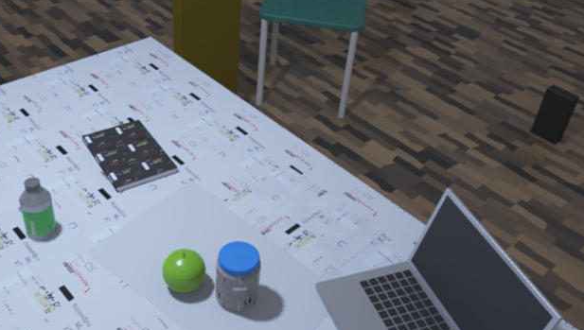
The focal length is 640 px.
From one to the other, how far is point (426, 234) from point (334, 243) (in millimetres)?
194

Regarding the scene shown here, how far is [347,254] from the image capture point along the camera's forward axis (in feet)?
4.378

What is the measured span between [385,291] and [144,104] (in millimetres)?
831

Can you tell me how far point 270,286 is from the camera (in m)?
1.248

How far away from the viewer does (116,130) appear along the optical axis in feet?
5.140

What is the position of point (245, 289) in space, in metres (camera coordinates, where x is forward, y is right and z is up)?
(1.155, -0.084, -0.224)

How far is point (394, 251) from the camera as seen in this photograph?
135.5 centimetres

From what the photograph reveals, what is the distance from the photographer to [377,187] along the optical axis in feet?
8.388

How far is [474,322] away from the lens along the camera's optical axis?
1.157 meters

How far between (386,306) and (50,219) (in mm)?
683

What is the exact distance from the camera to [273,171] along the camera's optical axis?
4.998 feet

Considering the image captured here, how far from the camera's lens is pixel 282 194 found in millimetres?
1462

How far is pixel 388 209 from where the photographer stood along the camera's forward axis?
4.780 ft

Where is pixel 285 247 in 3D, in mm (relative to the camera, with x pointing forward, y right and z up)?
(1334, -14, -170)

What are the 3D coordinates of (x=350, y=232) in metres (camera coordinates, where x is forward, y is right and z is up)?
(1.387, 0.125, -0.144)

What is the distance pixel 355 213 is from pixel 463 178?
1339 mm

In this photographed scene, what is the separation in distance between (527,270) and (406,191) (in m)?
0.525
